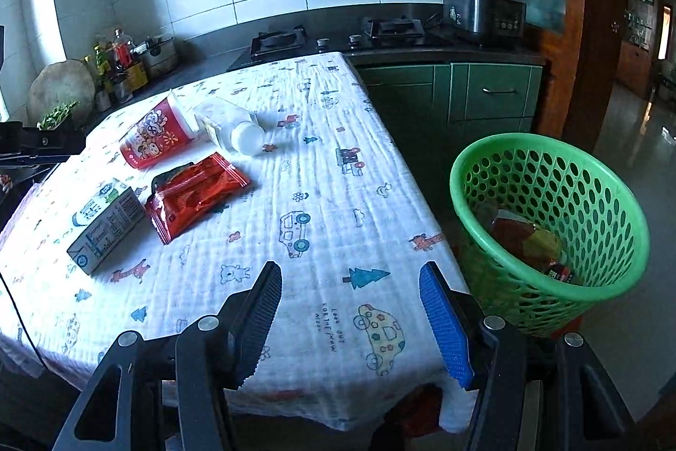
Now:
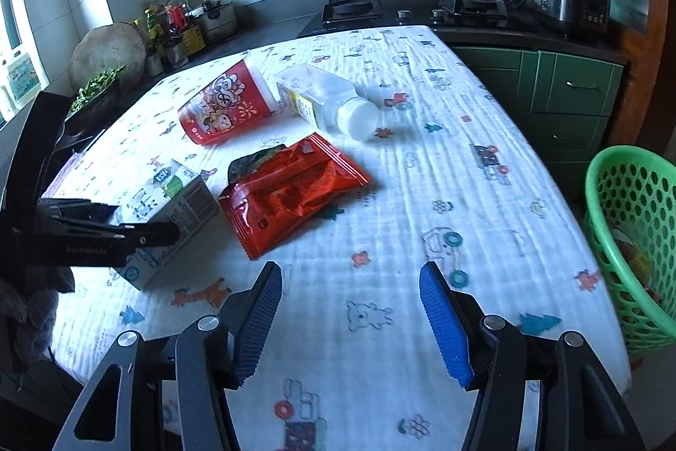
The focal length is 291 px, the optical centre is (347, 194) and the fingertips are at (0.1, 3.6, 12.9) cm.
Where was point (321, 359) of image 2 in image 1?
[200, 304]
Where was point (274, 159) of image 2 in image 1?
[183, 173]
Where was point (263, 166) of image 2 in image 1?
[175, 179]
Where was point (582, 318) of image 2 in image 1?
[412, 272]
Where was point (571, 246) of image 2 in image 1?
[411, 217]
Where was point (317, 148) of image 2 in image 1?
[215, 163]
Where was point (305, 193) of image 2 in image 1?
[202, 195]
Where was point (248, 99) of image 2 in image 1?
[170, 129]
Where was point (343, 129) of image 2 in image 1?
[236, 147]
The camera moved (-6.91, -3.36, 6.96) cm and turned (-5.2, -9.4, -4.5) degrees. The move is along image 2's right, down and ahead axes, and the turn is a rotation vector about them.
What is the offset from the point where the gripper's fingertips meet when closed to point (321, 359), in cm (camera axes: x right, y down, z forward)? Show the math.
In image 1: (200, 304)
Lens distortion: large, but it has little effect on this depth
With the camera's turn undone = (200, 304) rotated by (5.2, 9.4, 4.5) degrees = (253, 260)
Disparity in y = 260 - 359 = -99 px
Pixels from centre = 260 - 194 = 66 px
Depth = (focal length * move down - pixels from centre * move ahead) / disparity = (291 * (-3.36) - 66 * 6.96) / (-99) = (-977.76 - 459.36) / (-99) = -1437.12 / (-99) = 14.5 cm
Right of the camera ≈ -1.5 cm
Down from the camera ≈ 9.3 cm
From the fingertips = (right, down, depth) - fingertips = (-1.5, 9.3, 14.5) - (0.1, 3.6, 12.9) = (-1.6, 5.7, 1.6) cm
Between the fingers? no
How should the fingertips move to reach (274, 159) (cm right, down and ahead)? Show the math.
In image 1: (183, 173)
Lens distortion: too large to triangulate
Depth by eye ≈ 24.3 cm
Right of the camera ≈ -6.3 cm
Down from the camera ≈ -2.9 cm
From the fingertips = (right, down, depth) - fingertips = (-6.3, -2.9, 24.3) - (0.1, 3.6, 12.9) = (-6.4, -6.5, 11.4) cm
Between the fingers? no
